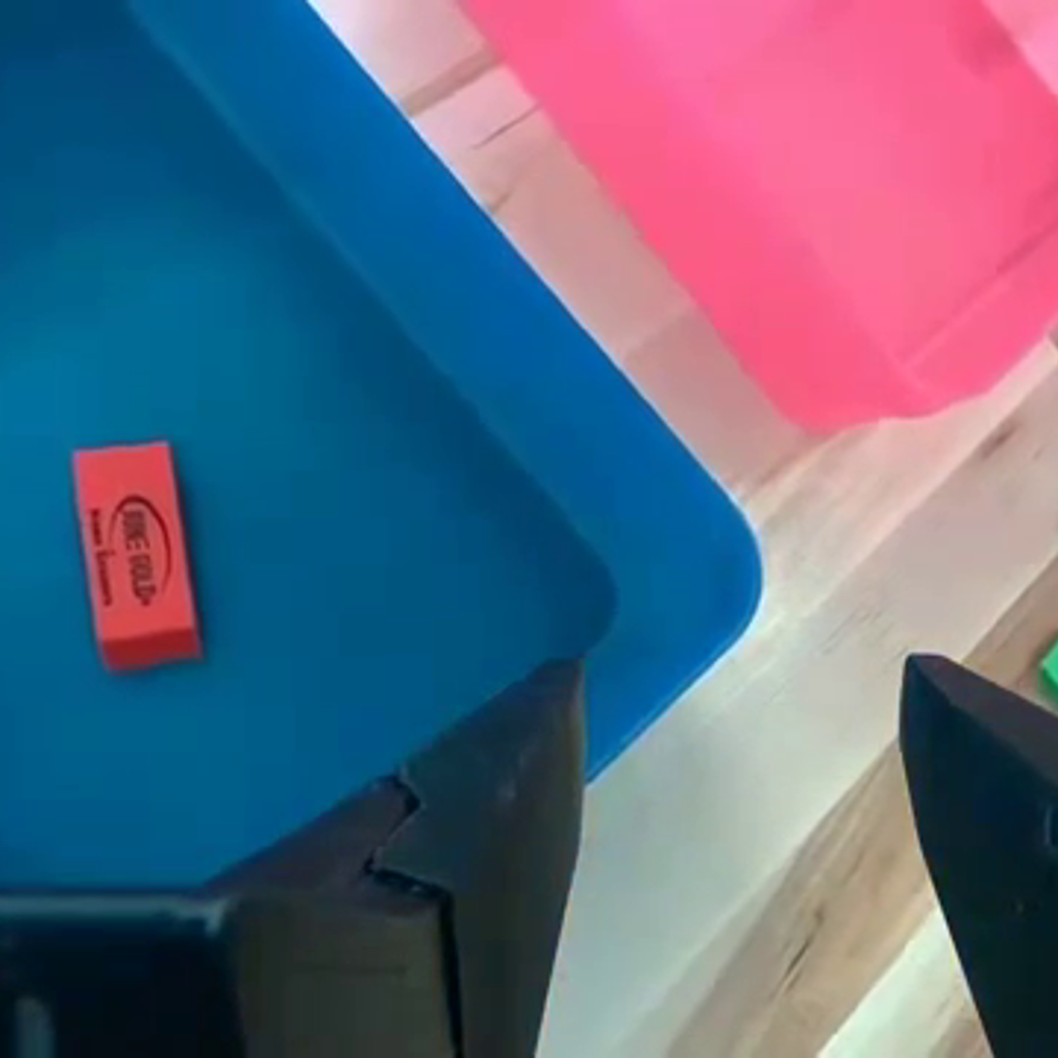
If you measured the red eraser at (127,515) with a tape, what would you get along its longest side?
About 5.1 centimeters.

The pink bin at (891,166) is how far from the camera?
About 31.2 centimeters.

